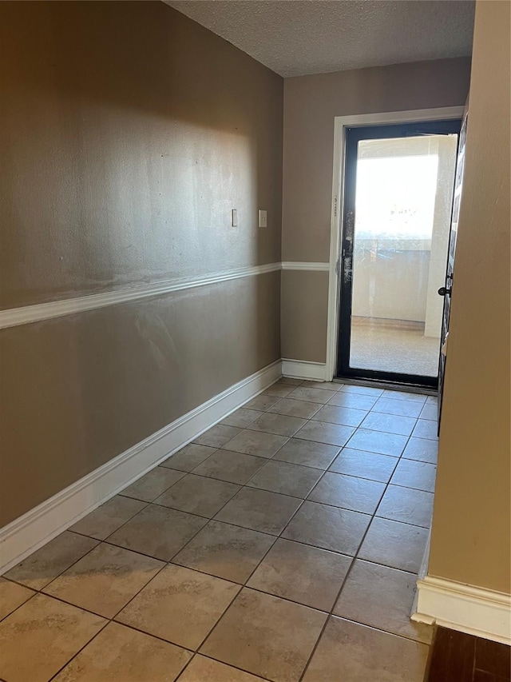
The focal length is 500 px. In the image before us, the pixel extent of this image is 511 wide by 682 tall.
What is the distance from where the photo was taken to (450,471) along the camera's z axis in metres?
1.50

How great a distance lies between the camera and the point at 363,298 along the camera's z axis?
398cm

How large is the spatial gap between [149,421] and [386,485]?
123 cm

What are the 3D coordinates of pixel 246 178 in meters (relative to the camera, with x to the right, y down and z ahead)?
(-0.06, -1.08, 3.35)

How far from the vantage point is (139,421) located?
2520mm

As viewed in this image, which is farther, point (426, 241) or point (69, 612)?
point (426, 241)

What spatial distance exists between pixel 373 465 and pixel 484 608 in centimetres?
112

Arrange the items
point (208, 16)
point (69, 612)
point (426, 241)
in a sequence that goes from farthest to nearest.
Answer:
point (426, 241) → point (208, 16) → point (69, 612)

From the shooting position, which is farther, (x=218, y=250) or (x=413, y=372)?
(x=413, y=372)

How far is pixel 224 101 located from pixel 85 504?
7.75 feet

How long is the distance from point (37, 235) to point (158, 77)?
3.61 ft

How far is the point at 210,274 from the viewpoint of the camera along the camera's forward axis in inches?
119

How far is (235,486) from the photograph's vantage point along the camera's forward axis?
2.42m

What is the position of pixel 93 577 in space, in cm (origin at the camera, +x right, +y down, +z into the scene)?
(-58, 85, 180)

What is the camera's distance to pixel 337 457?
2.72m

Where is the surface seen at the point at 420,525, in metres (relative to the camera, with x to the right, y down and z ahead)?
(0.69, 0.77, 2.11)

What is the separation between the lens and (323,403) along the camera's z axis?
3557mm

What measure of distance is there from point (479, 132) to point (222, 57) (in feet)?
6.89

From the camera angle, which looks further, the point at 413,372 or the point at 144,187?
the point at 413,372

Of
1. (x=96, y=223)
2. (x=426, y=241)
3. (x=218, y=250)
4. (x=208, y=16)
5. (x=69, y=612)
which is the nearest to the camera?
(x=69, y=612)

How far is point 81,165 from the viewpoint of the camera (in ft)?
6.64

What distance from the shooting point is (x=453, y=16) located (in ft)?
8.54

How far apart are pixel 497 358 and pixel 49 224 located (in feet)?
5.30
